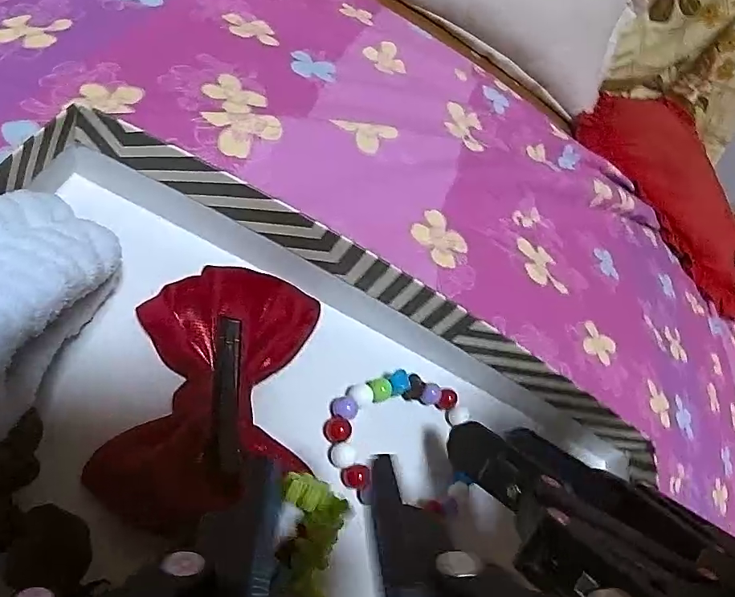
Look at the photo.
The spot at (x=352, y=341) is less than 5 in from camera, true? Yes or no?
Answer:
No
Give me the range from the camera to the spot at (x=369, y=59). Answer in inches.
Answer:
Approximately 14.3 in
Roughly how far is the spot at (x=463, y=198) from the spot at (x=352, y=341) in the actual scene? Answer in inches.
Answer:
Approximately 5.9 in
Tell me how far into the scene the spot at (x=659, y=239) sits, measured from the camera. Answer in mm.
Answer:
Approximately 560 mm
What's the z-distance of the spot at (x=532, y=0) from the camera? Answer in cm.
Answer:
Approximately 63.3 cm
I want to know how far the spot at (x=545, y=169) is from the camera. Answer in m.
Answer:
Approximately 0.373 m
